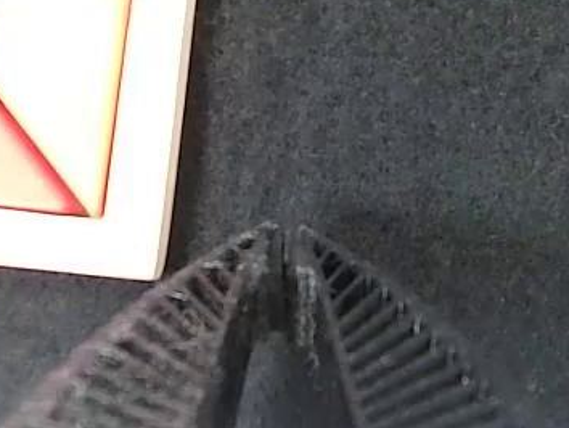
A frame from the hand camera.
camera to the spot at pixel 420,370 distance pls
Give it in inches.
3.8 inches
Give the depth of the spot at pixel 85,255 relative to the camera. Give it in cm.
13.6 centimeters
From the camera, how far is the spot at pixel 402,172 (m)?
0.136 meters
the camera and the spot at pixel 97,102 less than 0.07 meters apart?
No
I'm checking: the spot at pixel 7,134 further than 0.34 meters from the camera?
No
